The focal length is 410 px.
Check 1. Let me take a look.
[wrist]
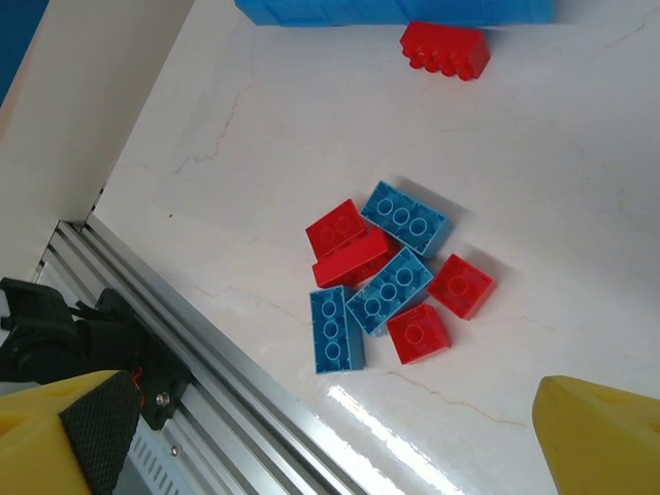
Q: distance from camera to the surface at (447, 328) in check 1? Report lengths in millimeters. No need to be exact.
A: 283 mm
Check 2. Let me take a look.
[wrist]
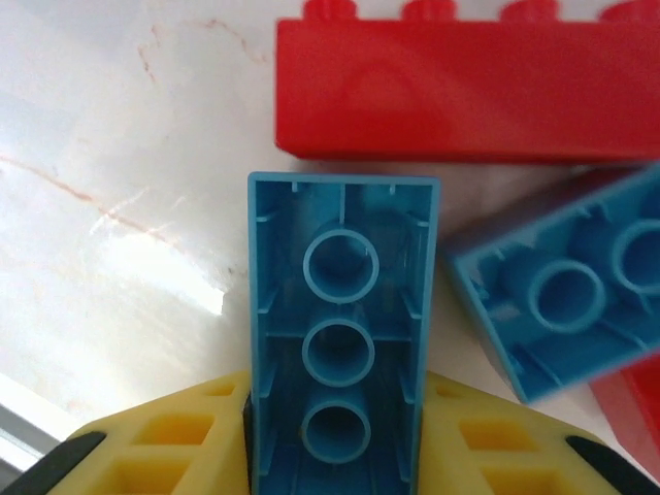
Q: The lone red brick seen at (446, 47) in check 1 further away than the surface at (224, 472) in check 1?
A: no
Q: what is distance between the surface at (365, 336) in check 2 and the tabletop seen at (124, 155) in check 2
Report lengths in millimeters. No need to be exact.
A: 70 mm
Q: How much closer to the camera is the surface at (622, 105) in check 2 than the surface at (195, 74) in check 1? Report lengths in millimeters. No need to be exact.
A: 470 mm
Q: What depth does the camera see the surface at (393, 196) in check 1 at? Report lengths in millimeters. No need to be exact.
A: 317 mm
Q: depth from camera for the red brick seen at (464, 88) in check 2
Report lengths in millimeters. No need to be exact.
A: 61 mm
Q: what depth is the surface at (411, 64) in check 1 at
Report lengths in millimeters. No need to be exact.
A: 331 mm
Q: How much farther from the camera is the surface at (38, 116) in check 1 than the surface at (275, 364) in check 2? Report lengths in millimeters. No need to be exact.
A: 481 mm
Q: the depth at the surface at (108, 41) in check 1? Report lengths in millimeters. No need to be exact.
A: 595 mm
